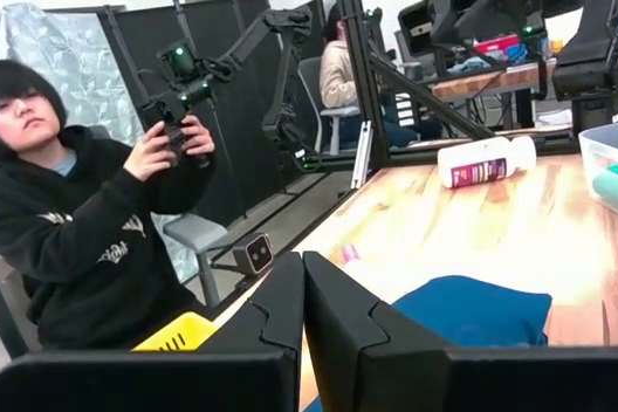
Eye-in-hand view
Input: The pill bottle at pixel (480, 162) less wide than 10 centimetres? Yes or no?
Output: yes
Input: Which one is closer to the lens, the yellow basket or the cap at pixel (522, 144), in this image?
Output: the yellow basket
